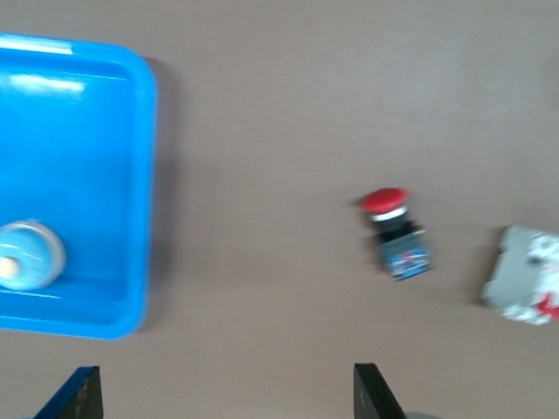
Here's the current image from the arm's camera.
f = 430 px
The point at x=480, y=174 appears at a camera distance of 40.4 cm.
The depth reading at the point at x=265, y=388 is 44.0 cm.
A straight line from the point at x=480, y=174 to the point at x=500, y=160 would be 2.1 cm long.
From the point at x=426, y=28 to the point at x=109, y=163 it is 30.5 cm.
